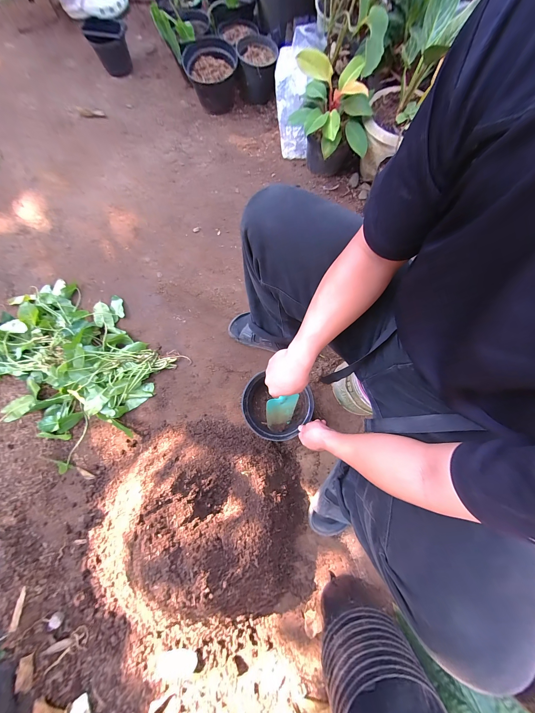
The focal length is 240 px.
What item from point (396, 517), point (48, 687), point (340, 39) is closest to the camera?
point (396, 517)

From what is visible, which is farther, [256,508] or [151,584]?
[256,508]

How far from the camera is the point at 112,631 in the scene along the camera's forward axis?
576 millimetres

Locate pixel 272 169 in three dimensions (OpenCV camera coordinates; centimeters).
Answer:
(1.7, -64.8, 84.8)

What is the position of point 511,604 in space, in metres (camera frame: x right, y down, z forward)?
(0.261, 0.266, 0.249)

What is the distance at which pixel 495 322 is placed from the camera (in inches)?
7.56

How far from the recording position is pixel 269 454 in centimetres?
62.8

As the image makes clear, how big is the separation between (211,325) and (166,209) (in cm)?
44.1

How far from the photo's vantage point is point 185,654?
21.65 inches

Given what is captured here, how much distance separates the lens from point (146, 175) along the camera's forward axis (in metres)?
0.856

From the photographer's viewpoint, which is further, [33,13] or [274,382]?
[33,13]

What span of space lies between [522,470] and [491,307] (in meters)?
0.140

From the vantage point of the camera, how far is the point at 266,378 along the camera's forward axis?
43.4 cm

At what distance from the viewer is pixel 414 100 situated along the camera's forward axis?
0.671 m

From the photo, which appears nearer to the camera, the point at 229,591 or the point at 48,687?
the point at 229,591

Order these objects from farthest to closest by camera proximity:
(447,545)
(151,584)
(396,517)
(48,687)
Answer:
(48,687)
(151,584)
(396,517)
(447,545)

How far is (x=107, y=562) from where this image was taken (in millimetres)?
569

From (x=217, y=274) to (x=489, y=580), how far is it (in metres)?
0.852

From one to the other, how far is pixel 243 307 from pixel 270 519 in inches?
23.18

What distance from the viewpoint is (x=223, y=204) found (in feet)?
2.749

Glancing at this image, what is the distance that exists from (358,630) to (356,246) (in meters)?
0.678

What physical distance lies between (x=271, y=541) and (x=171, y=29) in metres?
1.536

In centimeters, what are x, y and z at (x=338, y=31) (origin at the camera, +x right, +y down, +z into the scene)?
(20.1, -91.8, 69.9)
